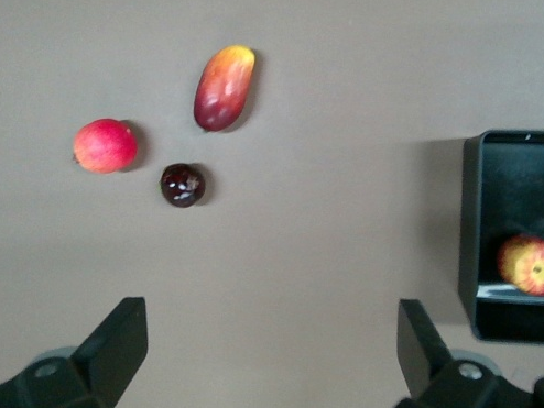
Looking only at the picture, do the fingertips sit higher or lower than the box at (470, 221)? lower
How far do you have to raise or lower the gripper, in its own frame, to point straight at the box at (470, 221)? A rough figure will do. down by 4 cm
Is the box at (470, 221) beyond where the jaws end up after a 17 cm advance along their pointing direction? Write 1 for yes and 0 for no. 1
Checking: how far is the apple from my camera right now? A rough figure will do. approx. 50 cm
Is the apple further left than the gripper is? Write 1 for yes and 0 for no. 0
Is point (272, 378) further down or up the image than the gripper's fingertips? down
